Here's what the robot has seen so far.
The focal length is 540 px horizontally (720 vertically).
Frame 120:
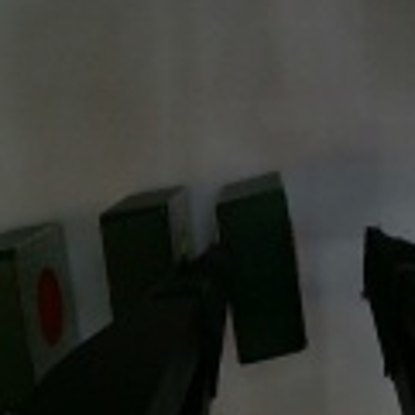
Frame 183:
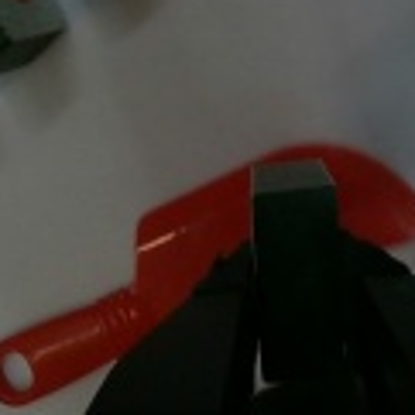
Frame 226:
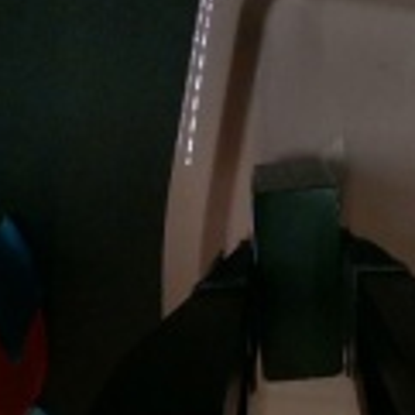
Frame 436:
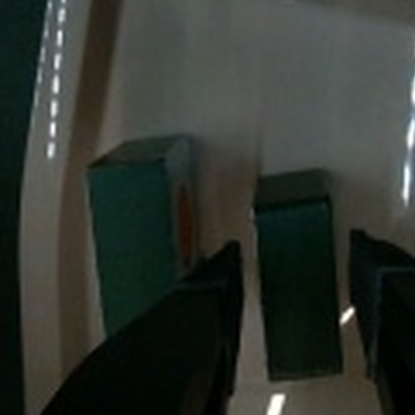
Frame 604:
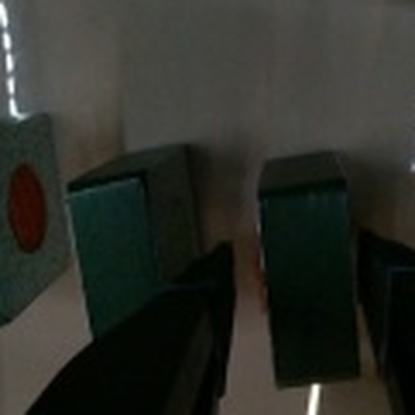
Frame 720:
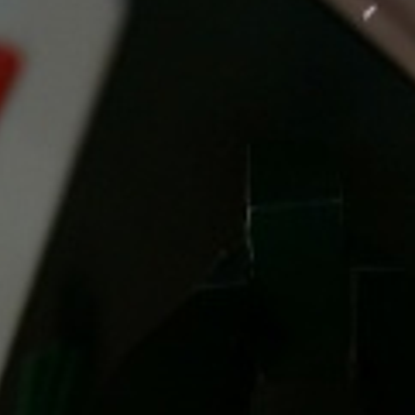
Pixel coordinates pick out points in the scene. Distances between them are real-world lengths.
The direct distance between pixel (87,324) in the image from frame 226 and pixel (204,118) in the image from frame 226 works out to 7 cm.
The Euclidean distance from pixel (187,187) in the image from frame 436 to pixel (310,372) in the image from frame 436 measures 6 cm.
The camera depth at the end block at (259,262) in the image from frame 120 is 16 cm.
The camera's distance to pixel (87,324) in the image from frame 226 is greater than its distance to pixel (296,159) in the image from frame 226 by 3 cm.
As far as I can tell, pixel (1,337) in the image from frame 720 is 22 cm from the camera.
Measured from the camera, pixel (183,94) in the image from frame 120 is 18 cm away.
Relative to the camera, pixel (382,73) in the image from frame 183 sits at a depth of 19 cm.
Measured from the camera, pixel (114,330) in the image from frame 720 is 21 cm away.
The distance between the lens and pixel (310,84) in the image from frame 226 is 16 cm.
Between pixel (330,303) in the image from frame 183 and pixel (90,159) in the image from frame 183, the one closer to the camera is pixel (330,303) in the image from frame 183.
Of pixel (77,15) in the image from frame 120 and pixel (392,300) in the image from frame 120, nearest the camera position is pixel (392,300) in the image from frame 120.
